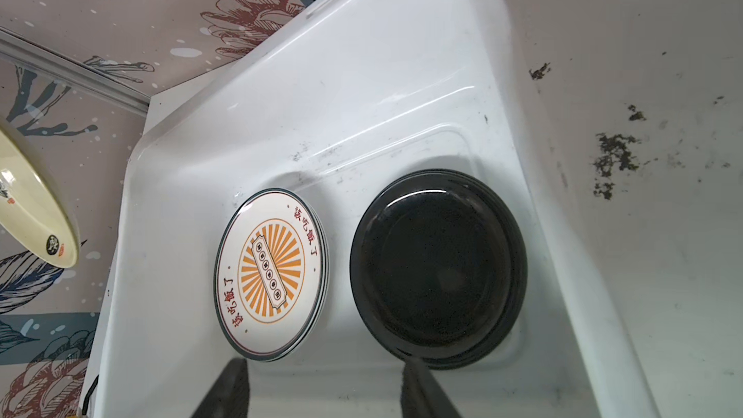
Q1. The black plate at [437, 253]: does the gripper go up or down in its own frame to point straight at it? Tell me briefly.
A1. It's down.

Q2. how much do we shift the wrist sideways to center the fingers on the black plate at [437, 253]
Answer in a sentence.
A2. The left/right gap between the gripper fingers and the black plate at [437, 253] measures 100 mm right.

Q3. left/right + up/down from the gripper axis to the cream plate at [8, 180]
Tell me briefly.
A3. Move the gripper 263 mm left and 46 mm down.

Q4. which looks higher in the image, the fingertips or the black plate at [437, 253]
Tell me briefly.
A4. The black plate at [437, 253] is higher in the image.

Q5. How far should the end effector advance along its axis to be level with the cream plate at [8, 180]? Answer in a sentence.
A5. Along the gripper's pointing direction, the cream plate at [8, 180] lies ahead of the fingertips by 200 mm.

